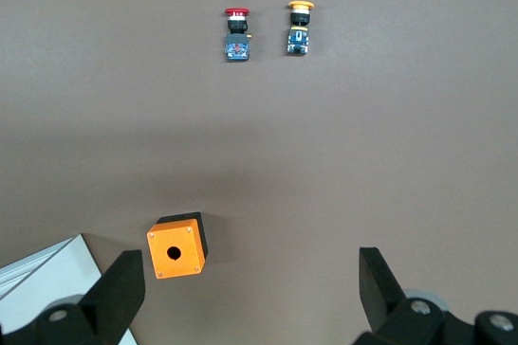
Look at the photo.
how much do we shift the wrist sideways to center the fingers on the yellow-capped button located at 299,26 right: 0.051 meters
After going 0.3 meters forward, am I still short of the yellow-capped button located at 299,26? yes
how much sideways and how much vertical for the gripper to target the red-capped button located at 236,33 left: 0.044 meters, up: 0.147 meters
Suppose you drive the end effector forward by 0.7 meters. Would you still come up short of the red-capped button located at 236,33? no
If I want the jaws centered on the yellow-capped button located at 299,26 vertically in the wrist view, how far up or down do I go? up: 0.158 meters
